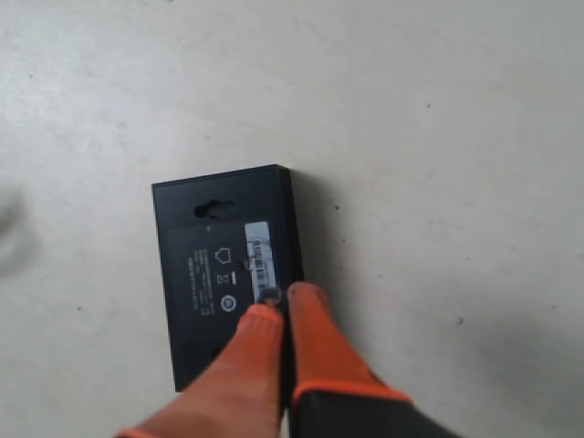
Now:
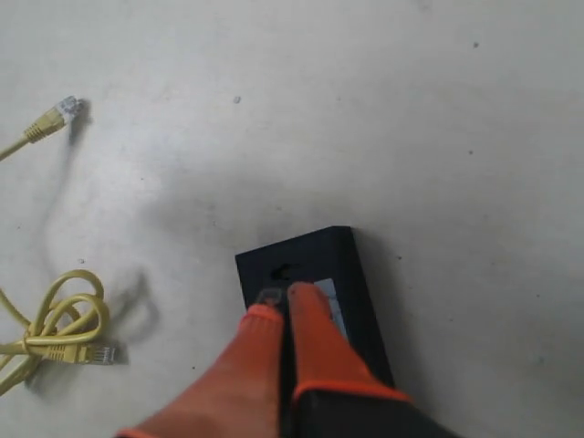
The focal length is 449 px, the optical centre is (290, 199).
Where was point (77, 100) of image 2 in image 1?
out of view
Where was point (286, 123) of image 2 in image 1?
[229, 39]
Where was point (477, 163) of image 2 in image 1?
[433, 119]
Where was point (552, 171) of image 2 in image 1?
[503, 137]
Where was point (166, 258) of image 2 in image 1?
[56, 178]
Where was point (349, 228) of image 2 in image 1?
[288, 170]
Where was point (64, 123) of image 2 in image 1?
out of view
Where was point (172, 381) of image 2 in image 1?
[50, 322]
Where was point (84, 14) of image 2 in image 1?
out of view
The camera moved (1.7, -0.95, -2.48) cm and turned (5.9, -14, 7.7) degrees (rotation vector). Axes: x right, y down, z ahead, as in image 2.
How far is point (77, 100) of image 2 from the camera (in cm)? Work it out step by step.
Same point in image 1: out of view, so can't triangulate
Depth by eye ≈ 30.0 cm
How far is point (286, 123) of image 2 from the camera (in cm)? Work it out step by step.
Same point in image 1: (229, 39)
Lens distortion: small
With the camera's turn undone = (229, 39) rotated by (-5.9, 14, -7.7) degrees = (322, 92)
Shift in x = 322 - 286 = 36 px
Pixels from centre = 322 - 290 = 32 px
Depth = (focal length * move right - pixels from centre * move ahead) / shift = (449 * 1.7 - 32 * (-2.48)) / 36 = (763.3 - (-79.36)) / 36 = 842.66 / 36 = 23.4 cm
